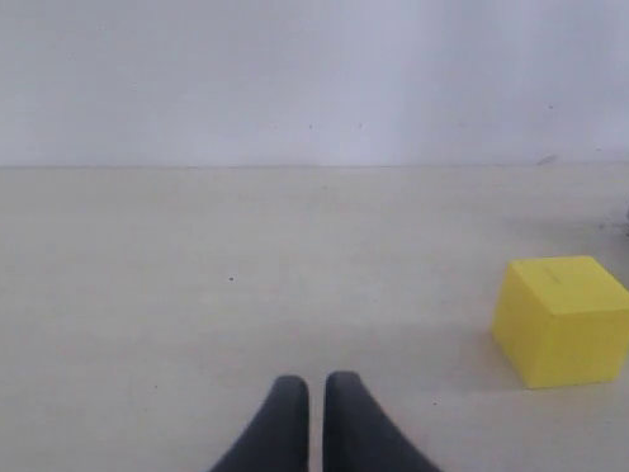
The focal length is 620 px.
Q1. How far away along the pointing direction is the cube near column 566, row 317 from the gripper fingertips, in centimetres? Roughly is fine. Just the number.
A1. 23

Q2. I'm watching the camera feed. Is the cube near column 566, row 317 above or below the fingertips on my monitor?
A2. above

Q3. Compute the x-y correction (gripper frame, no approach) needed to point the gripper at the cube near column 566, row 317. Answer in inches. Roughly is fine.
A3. right: 6 / down: 3

